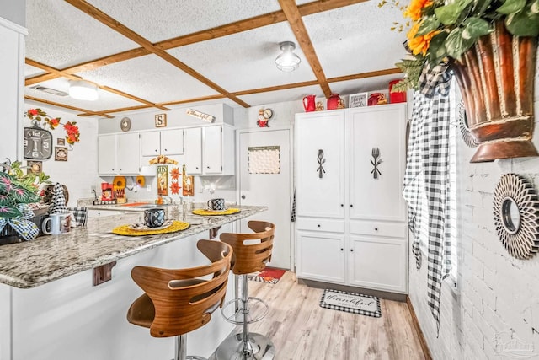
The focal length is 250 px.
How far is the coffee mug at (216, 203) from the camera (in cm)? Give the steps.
Edges: (207, 204), (225, 204)
True size ≈ 14.7 cm
Size in pixels = 225 − 207 = 18 px
Depth = focal length × true size / size in pixels = 250 × 14.7 / 18 = 204.2 cm
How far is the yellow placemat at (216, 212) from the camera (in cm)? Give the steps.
Edges: (192, 212), (240, 211)
True size ≈ 38.8 cm
Size in pixels = √((240 − 192)² + (212 − 211)²) = 48 px
Depth = focal length × true size / size in pixels = 250 × 38.8 / 48 = 202.1 cm
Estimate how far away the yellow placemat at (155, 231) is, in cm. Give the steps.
Edges: (110, 232), (190, 225)
True size ≈ 40.8 cm
Size in pixels = √((190 − 110)² + (232 − 225)²) = 80 px
Depth = focal length × true size / size in pixels = 250 × 40.8 / 80 = 127.5 cm
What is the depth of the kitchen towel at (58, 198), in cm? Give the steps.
Edges: (60, 183), (57, 213)
True size ≈ 15.2 cm
Size in pixels = √((60 − 57)² + (213 − 183)²) = 30 px
Depth = focal length × true size / size in pixels = 250 × 15.2 / 30 = 126.7 cm
